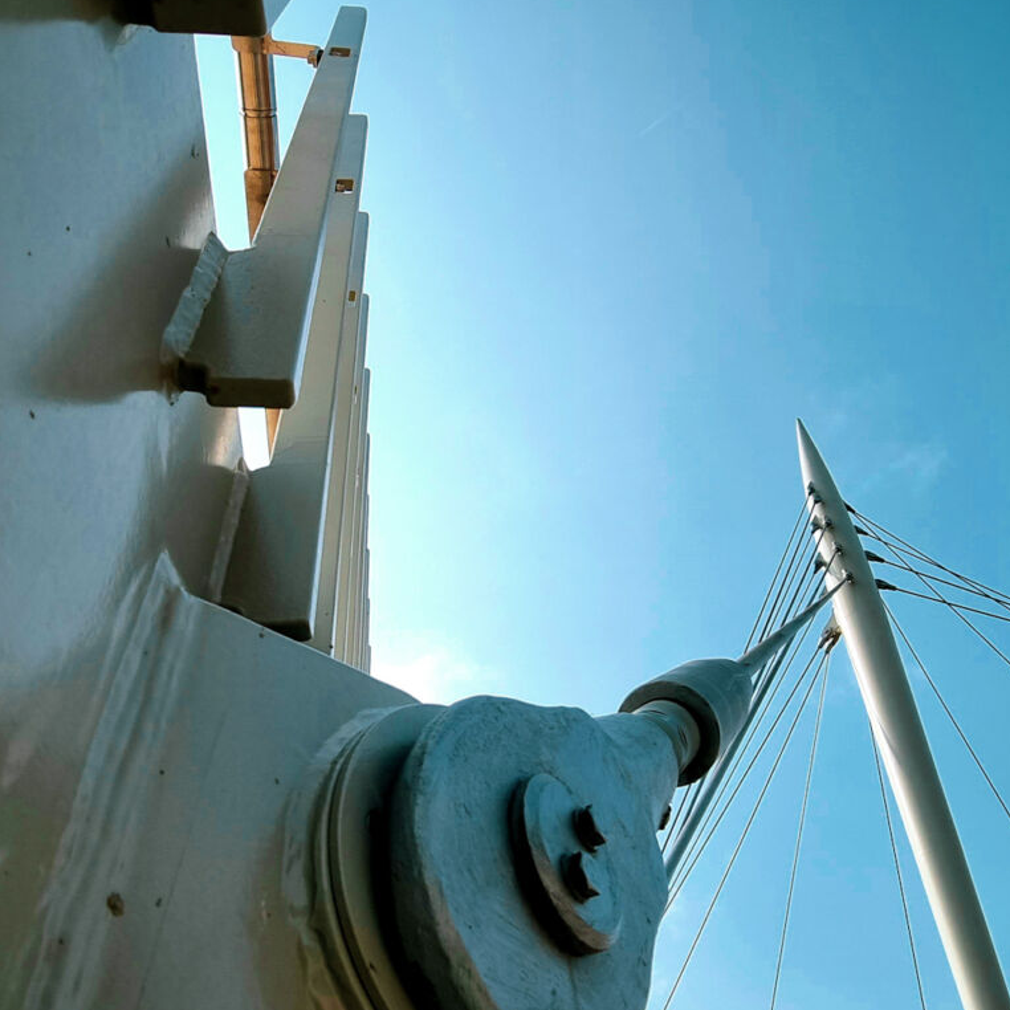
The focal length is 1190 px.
<question>0.4 m wide hole, the steel support bracket at pixel [280, 267] pass or not
(Y/N)</question>
<answer>Y</answer>
